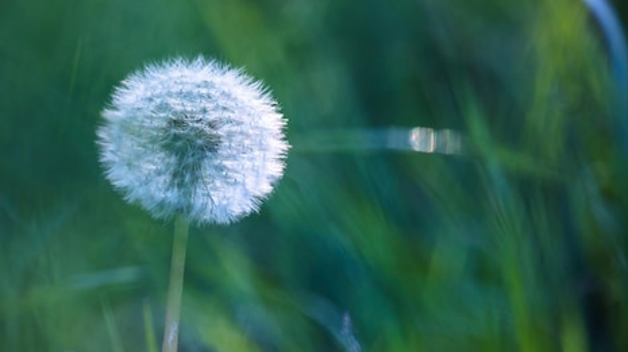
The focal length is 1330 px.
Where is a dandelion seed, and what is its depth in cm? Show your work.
Location: (193, 142)
Opposite edges: (103, 124), (284, 158)
Span in the image = √((284 − 103)² + (158 − 124)²) = 184 px
True span ≈ 4.5 cm
Depth = focal length × true span ÷ span in the image = 1330 × 4.5 ÷ 184 = 32.5 cm
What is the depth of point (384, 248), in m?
0.398
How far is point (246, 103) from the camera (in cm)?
33.2
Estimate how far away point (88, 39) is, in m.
0.483
